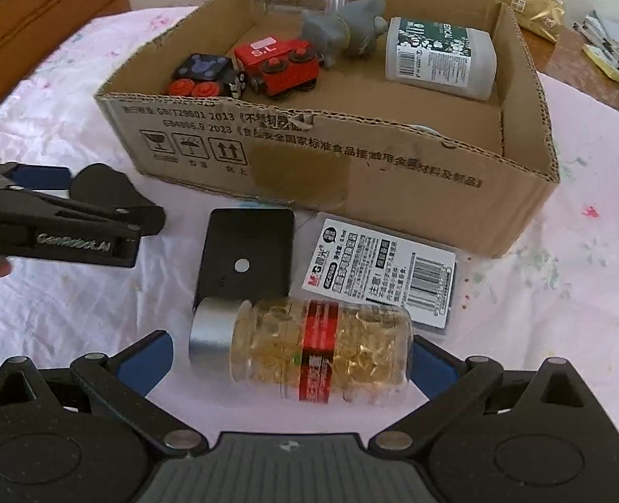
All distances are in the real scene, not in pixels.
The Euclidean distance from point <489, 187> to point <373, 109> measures 121 mm.
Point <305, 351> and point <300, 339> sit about 5 mm from each other.
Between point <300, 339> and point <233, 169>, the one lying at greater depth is point <233, 169>.
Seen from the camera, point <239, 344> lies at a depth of 140 mm.
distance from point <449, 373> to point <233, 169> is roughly 156 mm
